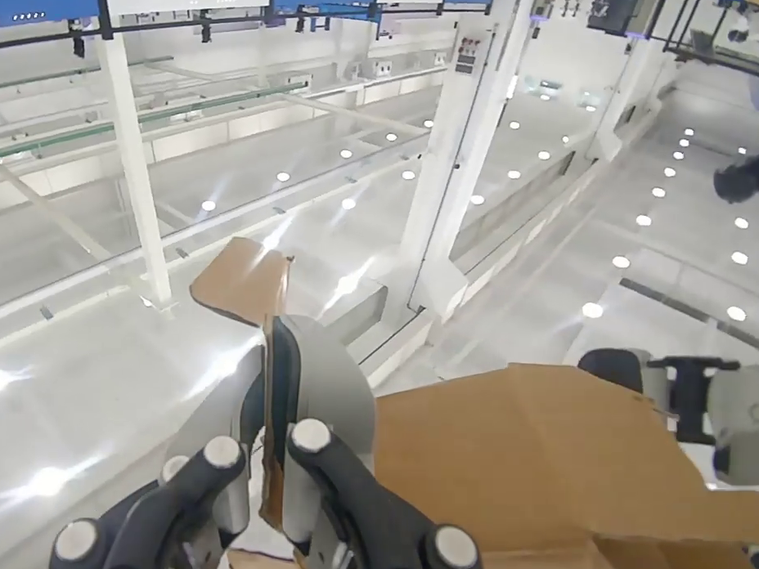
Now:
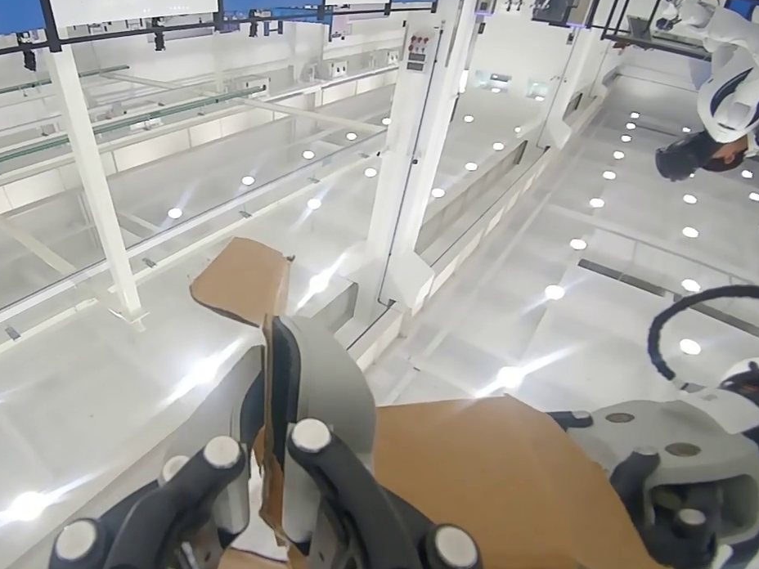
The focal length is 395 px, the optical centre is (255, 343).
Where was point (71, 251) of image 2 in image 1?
[106, 237]
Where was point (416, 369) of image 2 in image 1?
[441, 379]
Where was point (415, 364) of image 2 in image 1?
[440, 373]
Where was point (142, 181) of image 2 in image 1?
[179, 172]
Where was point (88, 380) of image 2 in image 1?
[114, 365]
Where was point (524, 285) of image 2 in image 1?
[561, 301]
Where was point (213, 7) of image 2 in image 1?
[263, 1]
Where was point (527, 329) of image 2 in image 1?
[560, 346]
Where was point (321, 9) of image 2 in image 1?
[371, 7]
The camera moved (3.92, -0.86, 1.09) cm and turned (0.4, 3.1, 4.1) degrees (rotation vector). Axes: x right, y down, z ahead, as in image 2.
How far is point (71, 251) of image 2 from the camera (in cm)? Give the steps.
In image 1: (106, 237)
Lens distortion: small
Corrected for the turn = (106, 237) rotated by (-0.4, -3.1, -4.1) degrees = (74, 249)
Shift in x = 74 - 71 = 3 px, too small to triangulate
Depth by eye ≈ 501.9 cm
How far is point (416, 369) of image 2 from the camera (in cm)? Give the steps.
In image 1: (441, 379)
Lens distortion: small
Corrected for the turn = (441, 379) rotated by (-0.4, -3.1, -4.1) degrees = (418, 369)
Shift in x = 418 - 416 = 2 px, too small to triangulate
Depth by eye ≈ 477.8 cm
